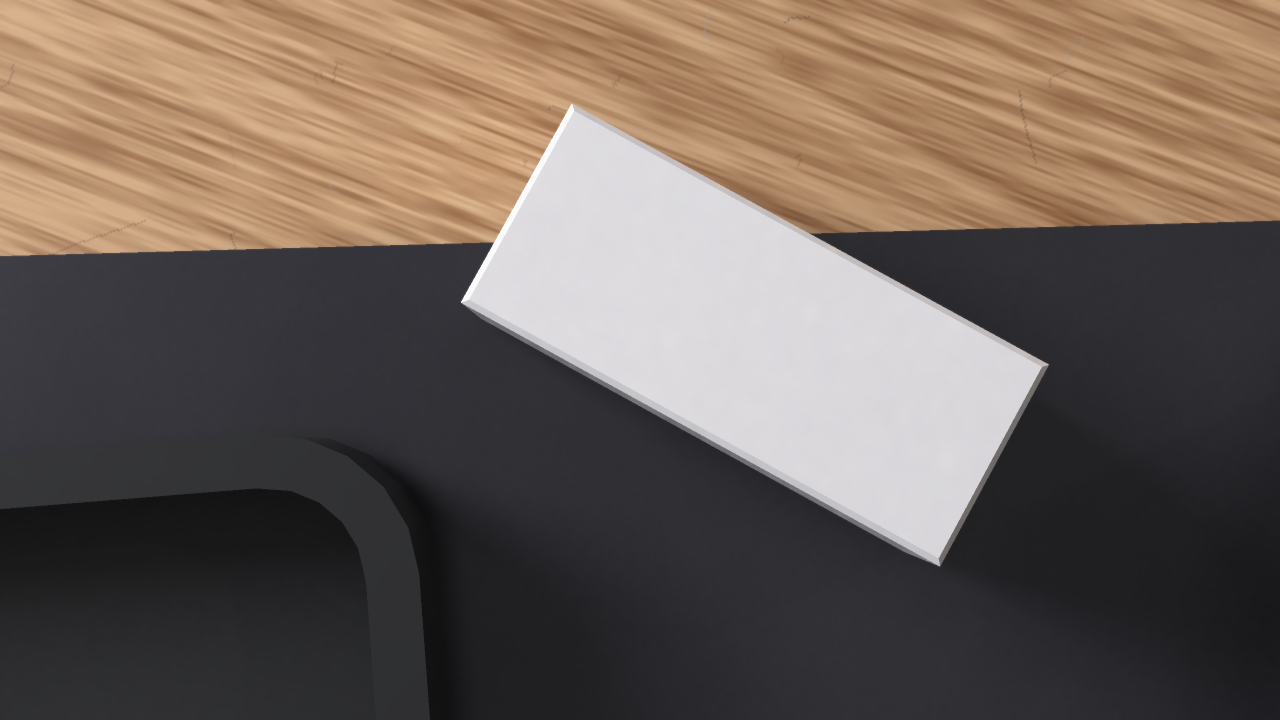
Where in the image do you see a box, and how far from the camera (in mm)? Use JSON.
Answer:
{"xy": [754, 336], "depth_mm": 214}

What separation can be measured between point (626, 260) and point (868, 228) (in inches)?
1.91

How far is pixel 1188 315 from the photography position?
0.802 feet

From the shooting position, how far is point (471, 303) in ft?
0.704

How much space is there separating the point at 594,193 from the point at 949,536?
6.2cm

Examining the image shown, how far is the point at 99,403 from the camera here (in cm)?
24.4

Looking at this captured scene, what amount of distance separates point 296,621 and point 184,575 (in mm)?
17

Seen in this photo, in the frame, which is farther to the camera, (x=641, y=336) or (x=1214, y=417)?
(x=1214, y=417)

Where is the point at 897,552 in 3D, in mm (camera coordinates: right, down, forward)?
(37, 28, 243)

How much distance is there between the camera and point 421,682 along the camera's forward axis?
22.3 cm

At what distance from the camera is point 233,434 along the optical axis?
0.243 m

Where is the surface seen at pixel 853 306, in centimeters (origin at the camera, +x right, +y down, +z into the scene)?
(2.7, -0.7, 21.5)

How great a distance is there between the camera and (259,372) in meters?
0.244

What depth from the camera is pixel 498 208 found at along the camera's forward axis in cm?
24.8

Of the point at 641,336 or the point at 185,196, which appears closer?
the point at 641,336

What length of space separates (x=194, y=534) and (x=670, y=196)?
84 mm

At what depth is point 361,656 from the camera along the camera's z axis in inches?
9.41

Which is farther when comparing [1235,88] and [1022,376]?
[1235,88]
